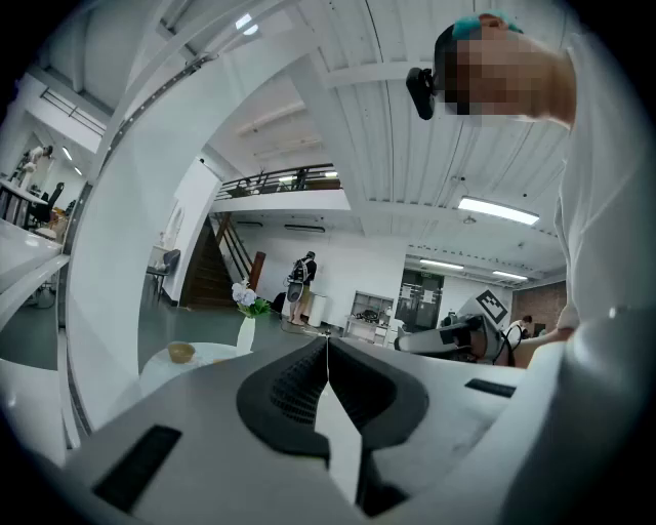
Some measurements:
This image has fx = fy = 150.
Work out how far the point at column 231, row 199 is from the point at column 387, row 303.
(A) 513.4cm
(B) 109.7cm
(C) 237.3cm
(A) 513.4cm
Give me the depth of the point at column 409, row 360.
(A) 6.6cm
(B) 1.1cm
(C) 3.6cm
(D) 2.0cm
(A) 6.6cm
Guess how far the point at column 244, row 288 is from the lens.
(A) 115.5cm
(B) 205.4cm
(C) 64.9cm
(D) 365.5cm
(C) 64.9cm
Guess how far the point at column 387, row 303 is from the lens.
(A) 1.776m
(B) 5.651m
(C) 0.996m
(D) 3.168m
(D) 3.168m
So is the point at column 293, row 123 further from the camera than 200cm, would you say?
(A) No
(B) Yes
(B) Yes
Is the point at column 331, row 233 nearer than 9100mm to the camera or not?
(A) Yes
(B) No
(A) Yes
